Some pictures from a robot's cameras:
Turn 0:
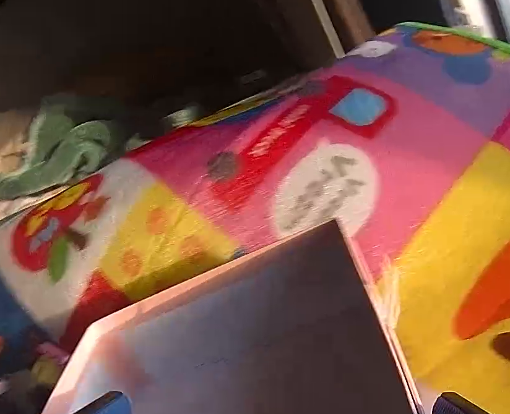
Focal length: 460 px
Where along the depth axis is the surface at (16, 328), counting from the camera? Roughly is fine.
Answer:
The surface at (16, 328) sits about 44 cm away.
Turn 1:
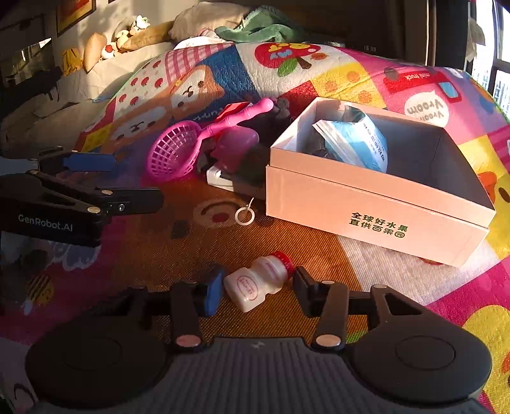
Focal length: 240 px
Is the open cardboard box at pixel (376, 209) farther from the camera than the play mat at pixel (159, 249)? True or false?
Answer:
False.
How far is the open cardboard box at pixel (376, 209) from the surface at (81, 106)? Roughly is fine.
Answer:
~159 cm
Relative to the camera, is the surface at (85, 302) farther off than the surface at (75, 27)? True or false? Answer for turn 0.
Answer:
False.
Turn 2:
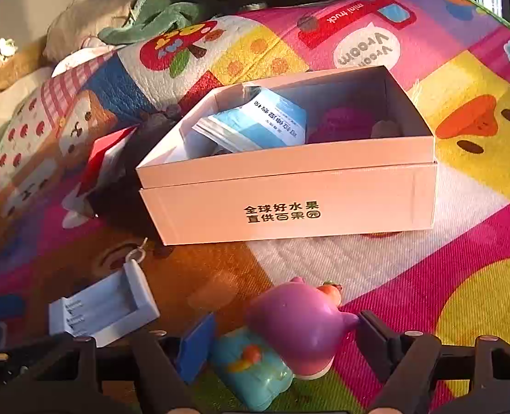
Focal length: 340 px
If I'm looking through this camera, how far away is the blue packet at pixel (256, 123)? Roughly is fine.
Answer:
It's roughly 28 cm from the lens.
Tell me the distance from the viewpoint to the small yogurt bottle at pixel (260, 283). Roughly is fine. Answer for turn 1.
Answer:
Looks like 14 cm.
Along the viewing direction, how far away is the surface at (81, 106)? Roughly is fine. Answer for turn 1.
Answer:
I'd say 103 cm.
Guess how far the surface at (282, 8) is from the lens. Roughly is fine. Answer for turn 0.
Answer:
I'd say 70 cm.
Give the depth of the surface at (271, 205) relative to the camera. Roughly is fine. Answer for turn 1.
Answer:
Somewhere near 21 cm.
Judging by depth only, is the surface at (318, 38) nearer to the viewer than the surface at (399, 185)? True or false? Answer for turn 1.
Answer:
False.
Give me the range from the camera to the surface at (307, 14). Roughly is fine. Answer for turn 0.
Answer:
It's 63 cm away.
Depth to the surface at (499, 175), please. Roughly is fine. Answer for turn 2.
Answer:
The camera is 25 cm from the surface at (499, 175).
